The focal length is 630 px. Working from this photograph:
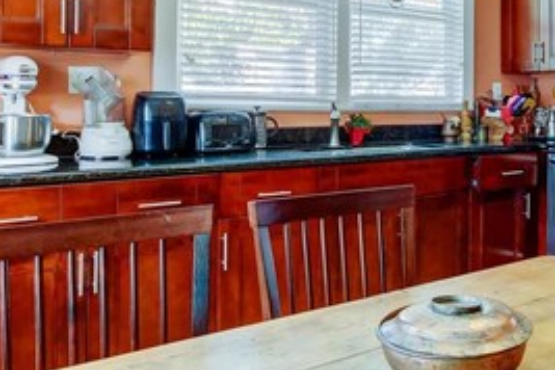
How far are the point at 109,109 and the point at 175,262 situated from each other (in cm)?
85

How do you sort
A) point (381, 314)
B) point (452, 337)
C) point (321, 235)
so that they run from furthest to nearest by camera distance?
point (321, 235) → point (381, 314) → point (452, 337)

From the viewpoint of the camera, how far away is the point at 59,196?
7.66 feet

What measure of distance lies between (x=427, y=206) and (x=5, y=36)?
1.91 metres

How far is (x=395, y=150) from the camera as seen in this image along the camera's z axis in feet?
9.89

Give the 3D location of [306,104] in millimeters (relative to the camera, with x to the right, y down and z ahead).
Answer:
(165, -438, 3487)

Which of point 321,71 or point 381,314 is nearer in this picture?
point 381,314

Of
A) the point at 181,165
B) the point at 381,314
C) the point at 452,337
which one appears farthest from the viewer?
the point at 181,165

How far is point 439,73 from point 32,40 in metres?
2.32

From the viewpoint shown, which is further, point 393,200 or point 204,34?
point 204,34

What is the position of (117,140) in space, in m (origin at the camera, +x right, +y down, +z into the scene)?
(-0.62, -0.20, 2.79)

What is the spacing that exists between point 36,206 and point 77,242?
954 mm

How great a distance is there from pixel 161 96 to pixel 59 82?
424mm

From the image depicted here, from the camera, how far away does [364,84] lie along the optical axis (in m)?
3.66

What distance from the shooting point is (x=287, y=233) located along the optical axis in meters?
1.58

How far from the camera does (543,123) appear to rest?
406cm

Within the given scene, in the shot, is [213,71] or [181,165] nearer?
[181,165]

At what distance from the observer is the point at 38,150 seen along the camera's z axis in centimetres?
262

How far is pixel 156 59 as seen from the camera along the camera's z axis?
10.2 ft

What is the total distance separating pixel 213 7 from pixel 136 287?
6.88ft

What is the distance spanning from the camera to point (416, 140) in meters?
3.79

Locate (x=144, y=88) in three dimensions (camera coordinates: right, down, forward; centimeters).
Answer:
(-59, -46, 313)

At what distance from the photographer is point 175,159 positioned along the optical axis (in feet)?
9.36
